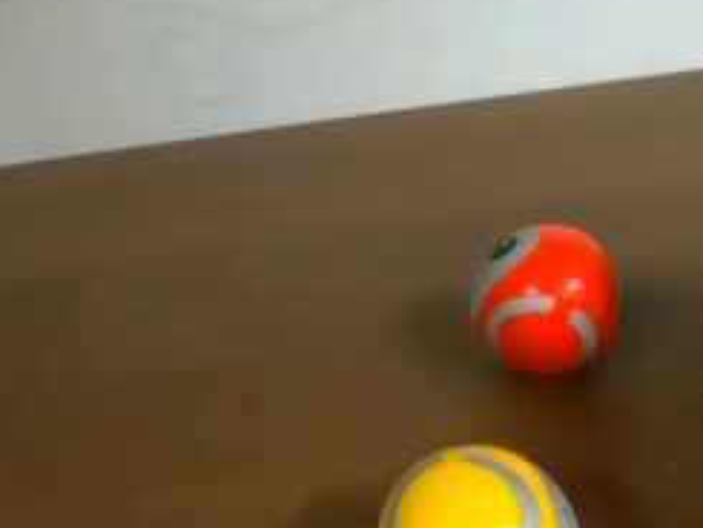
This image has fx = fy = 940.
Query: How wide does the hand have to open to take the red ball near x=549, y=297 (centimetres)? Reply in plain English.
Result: Best guess: 5.5 cm.
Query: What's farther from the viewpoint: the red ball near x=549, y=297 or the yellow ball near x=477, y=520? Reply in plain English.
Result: That's the red ball.
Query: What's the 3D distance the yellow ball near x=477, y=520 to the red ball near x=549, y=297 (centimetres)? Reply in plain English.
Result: 12.1 cm
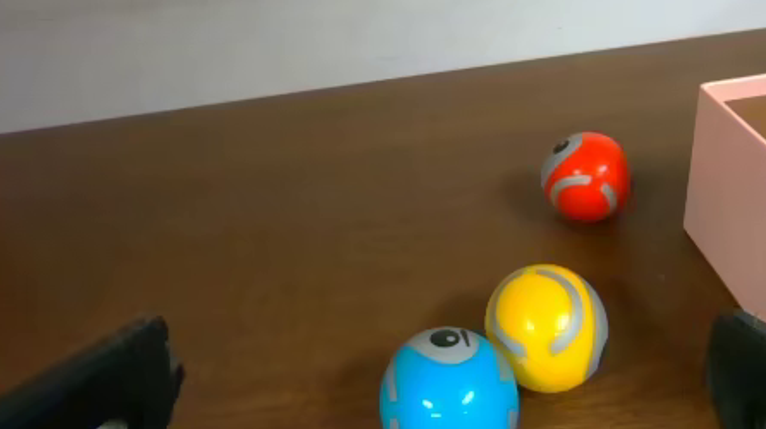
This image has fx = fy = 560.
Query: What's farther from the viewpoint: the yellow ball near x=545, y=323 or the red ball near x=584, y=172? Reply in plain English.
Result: That's the red ball.
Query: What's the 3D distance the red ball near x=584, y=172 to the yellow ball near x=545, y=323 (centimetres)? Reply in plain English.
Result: 12.7 cm
